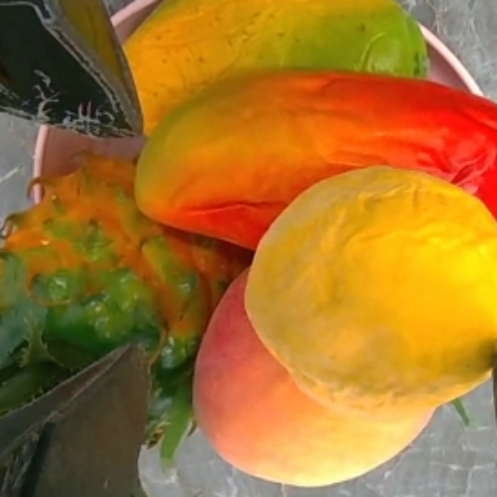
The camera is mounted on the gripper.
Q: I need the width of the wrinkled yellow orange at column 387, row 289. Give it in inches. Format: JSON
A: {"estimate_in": 2.2}
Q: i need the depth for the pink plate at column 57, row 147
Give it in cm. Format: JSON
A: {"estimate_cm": 29.0}
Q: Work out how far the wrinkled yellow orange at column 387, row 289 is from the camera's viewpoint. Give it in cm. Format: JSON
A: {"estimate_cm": 14.1}
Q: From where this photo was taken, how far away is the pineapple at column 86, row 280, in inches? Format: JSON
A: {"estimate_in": 8.7}
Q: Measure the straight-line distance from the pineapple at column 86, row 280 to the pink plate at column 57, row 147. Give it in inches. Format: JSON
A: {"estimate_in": 3.7}
